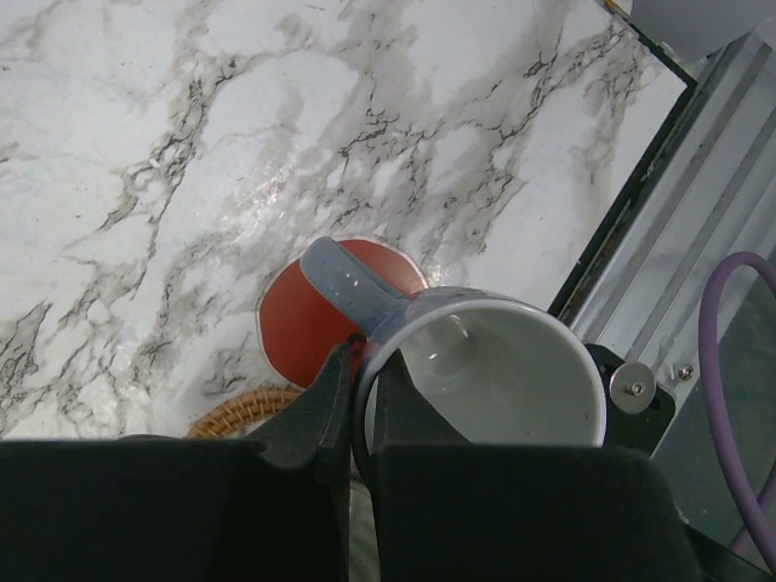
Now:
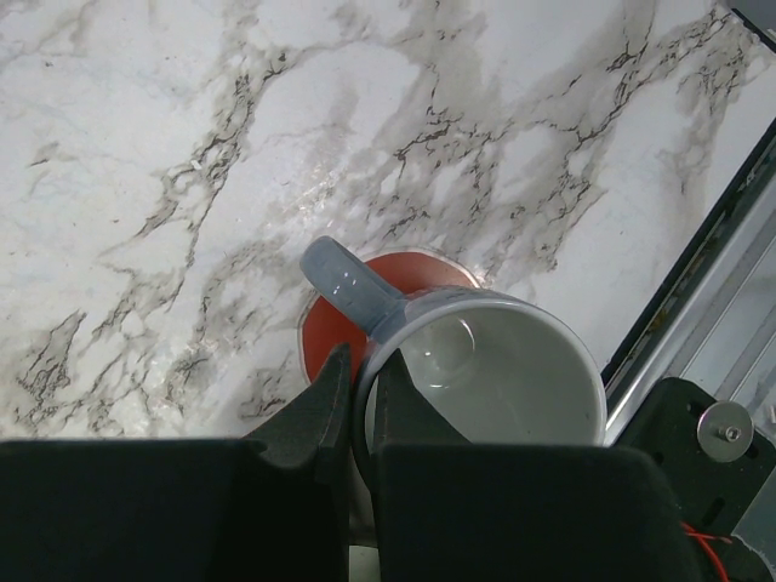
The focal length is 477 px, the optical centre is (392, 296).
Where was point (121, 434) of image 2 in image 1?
[91, 417]
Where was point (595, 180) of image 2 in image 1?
[517, 172]
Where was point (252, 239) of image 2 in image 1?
[210, 231]
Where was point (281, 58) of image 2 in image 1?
[231, 65]
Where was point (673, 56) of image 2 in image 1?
[579, 64]
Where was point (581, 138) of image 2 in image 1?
[503, 136]
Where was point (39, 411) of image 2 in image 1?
[8, 398]
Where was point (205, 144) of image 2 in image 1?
[162, 144]
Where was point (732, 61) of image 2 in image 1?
[629, 69]
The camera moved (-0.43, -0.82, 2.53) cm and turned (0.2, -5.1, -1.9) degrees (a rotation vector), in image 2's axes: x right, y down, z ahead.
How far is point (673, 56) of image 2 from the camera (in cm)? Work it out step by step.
Match in image 1: (579, 64)
Lens distortion: small
Without the rotation = (579, 64) rotated by (-0.2, 5.1, 1.9) degrees = (638, 64)
Shift in x = 638 - 673 = -35 px
Pixels from centre = 638 - 392 = 246 px
Depth = (focal length * move right - pixels from centre * move ahead) / shift = (477 * (-0.43) - 246 * 2.53) / (-35) = (-205.11 - 622.38) / (-35) = -827.49 / (-35) = 23.6 cm
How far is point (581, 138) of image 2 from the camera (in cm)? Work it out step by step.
Match in image 1: (503, 136)
Lens distortion: small
Without the rotation = (503, 136) rotated by (-0.2, 5.1, 1.9) degrees = (554, 138)
Shift in x = 554 - 581 = -27 px
Pixels from centre = 554 - 392 = 162 px
Depth = (focal length * move right - pixels from centre * move ahead) / shift = (477 * (-0.43) - 162 * 2.53) / (-27) = (-205.11 - 409.86) / (-27) = -614.97 / (-27) = 22.8 cm
